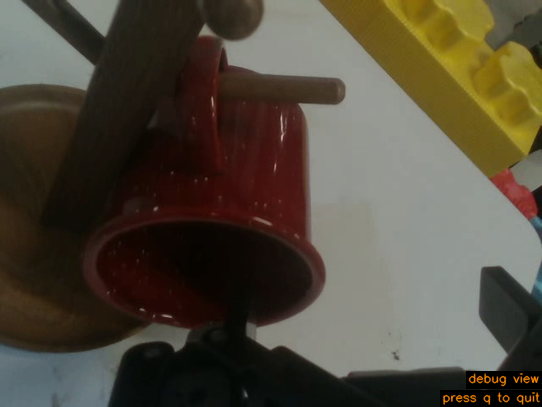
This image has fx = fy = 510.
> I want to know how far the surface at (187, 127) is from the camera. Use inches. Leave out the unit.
7.0
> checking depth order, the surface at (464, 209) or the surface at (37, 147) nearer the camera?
surface at (37, 147)
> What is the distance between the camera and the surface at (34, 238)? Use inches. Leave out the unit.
10.3
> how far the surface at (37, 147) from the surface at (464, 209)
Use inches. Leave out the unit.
13.6
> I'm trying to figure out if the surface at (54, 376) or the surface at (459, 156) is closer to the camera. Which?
surface at (54, 376)
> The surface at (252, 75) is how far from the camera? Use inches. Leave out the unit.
6.8
